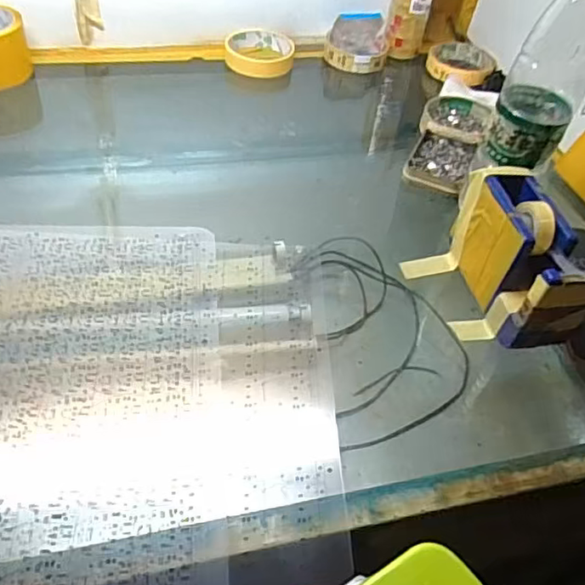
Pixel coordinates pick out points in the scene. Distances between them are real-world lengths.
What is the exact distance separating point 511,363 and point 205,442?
17.40 inches

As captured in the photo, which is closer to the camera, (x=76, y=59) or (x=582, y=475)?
(x=582, y=475)

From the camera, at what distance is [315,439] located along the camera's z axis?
378 mm

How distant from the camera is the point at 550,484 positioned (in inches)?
15.26

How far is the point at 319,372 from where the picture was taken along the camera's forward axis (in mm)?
419

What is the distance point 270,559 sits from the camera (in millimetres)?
318

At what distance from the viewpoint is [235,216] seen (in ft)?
3.044

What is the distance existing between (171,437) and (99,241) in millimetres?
204

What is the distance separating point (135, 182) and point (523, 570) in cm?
76.2

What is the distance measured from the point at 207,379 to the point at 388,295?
0.370m

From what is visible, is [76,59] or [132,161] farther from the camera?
[132,161]

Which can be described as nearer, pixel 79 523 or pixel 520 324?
pixel 79 523

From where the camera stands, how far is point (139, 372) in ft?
1.320

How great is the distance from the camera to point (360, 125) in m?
0.909

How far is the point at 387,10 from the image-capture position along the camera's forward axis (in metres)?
0.795

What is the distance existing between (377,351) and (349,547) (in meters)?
0.354

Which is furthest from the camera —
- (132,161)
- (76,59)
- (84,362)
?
(132,161)

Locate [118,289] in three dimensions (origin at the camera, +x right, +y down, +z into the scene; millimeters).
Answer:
(-138, -2, 457)

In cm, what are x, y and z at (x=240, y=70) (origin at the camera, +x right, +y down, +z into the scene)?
(-6.7, -28.1, 75.7)

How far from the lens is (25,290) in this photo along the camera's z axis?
1.459ft

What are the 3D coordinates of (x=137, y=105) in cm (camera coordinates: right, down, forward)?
(-22.2, -26.6, 84.0)

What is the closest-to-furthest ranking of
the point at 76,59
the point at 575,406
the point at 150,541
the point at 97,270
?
the point at 150,541 → the point at 97,270 → the point at 575,406 → the point at 76,59

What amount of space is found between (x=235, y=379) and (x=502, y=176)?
26.8 cm
